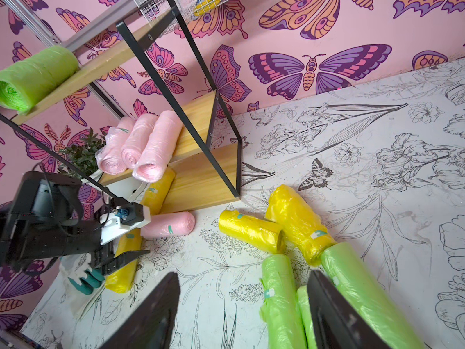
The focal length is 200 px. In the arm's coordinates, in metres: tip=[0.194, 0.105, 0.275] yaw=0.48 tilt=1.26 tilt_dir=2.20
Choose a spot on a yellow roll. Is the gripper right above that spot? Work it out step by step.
Yellow roll: at (289, 211)
Spot straight below the gripper: (326, 341)
Offset right in the image ≈ -0.009 m
Offset up in the image ≈ 0.166 m
Image right, in the arm's axes = (cos(yaw), sin(yaw)) = (cos(0.48), sin(0.48)) = (0.887, 0.462)
Image up, in the arm's axes = (-sin(yaw), cos(yaw)) = (-0.462, 0.887)
Move = offset right × image right + offset up × image up = -0.009 × (0.887, 0.462) + 0.166 × (-0.462, 0.887) = (-0.085, 0.143) m
Target = tip + move = (0.194, 0.105) + (-0.085, 0.143) = (0.109, 0.248) m
Distance to move = √((-0.085)² + 0.143²) = 0.166 m
Lined up (within 0.02 m)? 0.166 ≥ 0.02, so no
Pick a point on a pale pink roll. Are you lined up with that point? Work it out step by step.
Pale pink roll: at (169, 224)
Spot straight below the gripper: (326, 341)
Offset right in the image ≈ -0.299 m
Offset up in the image ≈ 0.210 m
Image right, in the arm's axes = (cos(yaw), sin(yaw)) = (cos(0.48), sin(0.48)) = (0.887, 0.462)
Image up, in the arm's axes = (-sin(yaw), cos(yaw)) = (-0.462, 0.887)
Move = offset right × image right + offset up × image up = -0.299 × (0.887, 0.462) + 0.210 × (-0.462, 0.887) = (-0.362, 0.048) m
Target = tip + move = (0.194, 0.105) + (-0.362, 0.048) = (-0.168, 0.153) m
Distance to move = √((-0.362)² + 0.048²) = 0.365 m
Lined up (within 0.02 m)? 0.365 ≥ 0.02, so no
